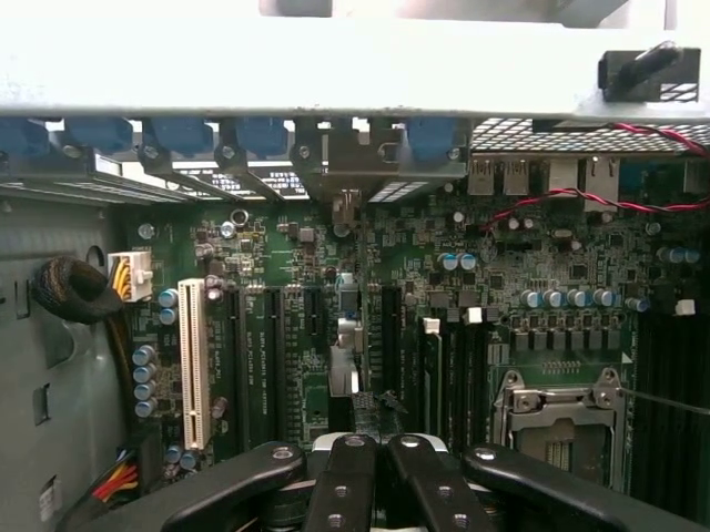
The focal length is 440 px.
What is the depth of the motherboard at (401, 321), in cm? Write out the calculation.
Real size ≈ 27.5 cm
Edges: (131, 315), (636, 327)
Apparent size = sqrt((636 - 131)^2 + (327 - 315)^2) = 505 px
Distance = focal length * real size / apparent size = 440 * 27.5 / 505 = 24.0 cm
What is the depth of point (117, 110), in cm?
7.8
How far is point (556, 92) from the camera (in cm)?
8.0
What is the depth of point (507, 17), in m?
0.24
